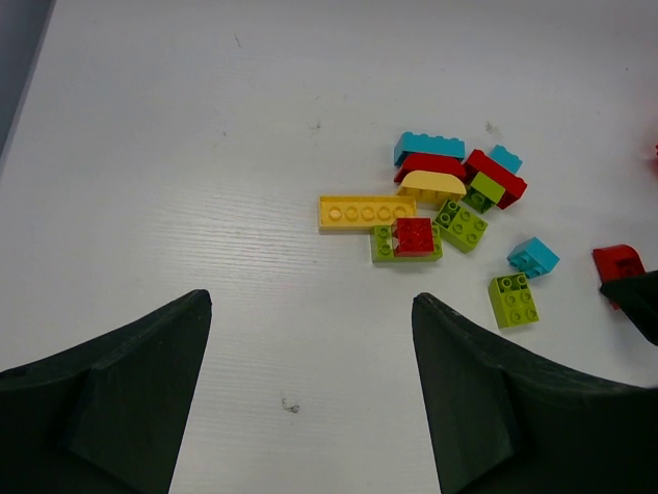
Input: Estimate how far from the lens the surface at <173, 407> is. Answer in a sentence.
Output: In camera coordinates, the surface at <173, 407> has a depth of 11.2 centimeters.
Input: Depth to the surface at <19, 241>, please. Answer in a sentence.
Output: The estimated depth of the surface at <19, 241> from the camera is 34.9 centimeters.
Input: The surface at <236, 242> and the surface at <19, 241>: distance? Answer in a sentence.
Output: The distance from the surface at <236, 242> to the surface at <19, 241> is 18.9 centimeters.
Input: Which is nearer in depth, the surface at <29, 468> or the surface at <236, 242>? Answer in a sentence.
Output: Weighing the surface at <29, 468> against the surface at <236, 242> for camera distance, the nearer is the surface at <29, 468>.
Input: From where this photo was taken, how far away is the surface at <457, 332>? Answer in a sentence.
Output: In camera coordinates, the surface at <457, 332> has a depth of 10.2 centimeters.
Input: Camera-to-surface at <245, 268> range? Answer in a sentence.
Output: Looking through the camera, the surface at <245, 268> is about 36.8 centimeters away.
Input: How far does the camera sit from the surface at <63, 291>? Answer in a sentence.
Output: Seen from the camera, the surface at <63, 291> lies at a depth of 34.2 centimeters.
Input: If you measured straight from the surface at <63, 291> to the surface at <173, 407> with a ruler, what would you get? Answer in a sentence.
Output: The real-world distance between the surface at <63, 291> and the surface at <173, 407> is approximately 29.5 centimeters.
